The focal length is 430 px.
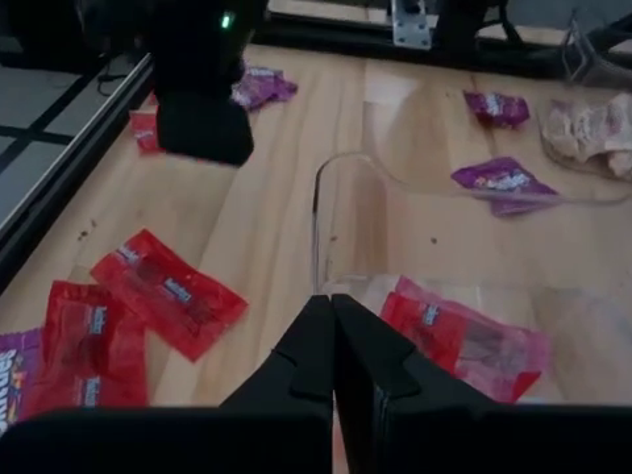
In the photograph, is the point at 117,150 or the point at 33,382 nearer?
the point at 33,382

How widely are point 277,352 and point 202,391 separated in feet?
0.685

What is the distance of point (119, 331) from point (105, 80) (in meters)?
2.167

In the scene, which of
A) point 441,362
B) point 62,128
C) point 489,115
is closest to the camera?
point 441,362

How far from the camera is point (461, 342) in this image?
0.289 meters

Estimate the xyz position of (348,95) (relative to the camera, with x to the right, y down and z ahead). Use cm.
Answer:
(3.8, -17.0, 51.8)

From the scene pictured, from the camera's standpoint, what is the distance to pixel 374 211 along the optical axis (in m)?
0.385

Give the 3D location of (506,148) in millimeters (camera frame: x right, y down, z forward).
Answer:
(204, -96, 474)

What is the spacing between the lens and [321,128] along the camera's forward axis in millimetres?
465

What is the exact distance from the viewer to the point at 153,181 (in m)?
0.382

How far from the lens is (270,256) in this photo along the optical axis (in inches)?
13.27

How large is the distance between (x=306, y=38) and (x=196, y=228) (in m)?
0.366

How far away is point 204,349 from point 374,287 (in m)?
0.133

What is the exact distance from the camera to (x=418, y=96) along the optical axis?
1.740 feet

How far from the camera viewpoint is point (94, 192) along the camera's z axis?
36.3 cm

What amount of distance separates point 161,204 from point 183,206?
0.019 meters

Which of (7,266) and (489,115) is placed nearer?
(7,266)

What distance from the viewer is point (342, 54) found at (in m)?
0.590

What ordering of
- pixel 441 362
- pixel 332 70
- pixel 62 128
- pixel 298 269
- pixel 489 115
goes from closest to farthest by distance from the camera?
pixel 441 362 → pixel 298 269 → pixel 489 115 → pixel 332 70 → pixel 62 128

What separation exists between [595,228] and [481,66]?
29.2cm

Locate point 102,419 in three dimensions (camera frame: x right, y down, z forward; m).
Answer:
(-0.018, 0.015, 0.034)

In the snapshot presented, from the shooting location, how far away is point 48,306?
0.893 ft
